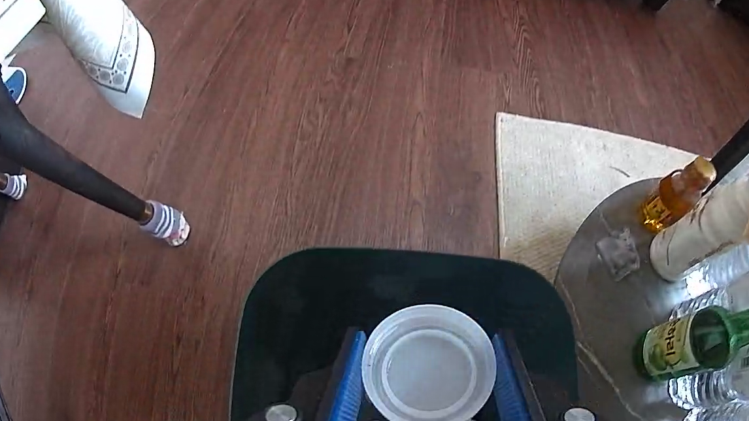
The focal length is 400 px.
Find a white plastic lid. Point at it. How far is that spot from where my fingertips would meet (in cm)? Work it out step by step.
Where the fingertips would meet: at (427, 342), depth: about 13.1 cm
White plastic lid: at (429, 370), depth: about 11.3 cm
Forward = object depth - fingertip depth = 11.3 - 13.1 = -1.8 cm
Right of the fingertips: about 0.1 cm
Down from the fingertips: about 0.4 cm
Distance = sqrt(forward^2 + right^2 + down^2) = sqrt((-1.8)^2 + 0.1^2 + 0.4^2) = 1.8 cm
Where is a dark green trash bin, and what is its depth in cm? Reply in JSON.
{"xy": [314, 289], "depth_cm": 27.5}
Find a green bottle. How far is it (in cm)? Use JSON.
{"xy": [712, 338], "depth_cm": 28.8}
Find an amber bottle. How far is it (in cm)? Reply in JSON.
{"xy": [676, 194], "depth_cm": 39.2}
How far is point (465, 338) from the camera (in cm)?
11.8
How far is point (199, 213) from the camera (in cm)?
55.7
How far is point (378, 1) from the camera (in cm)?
78.6
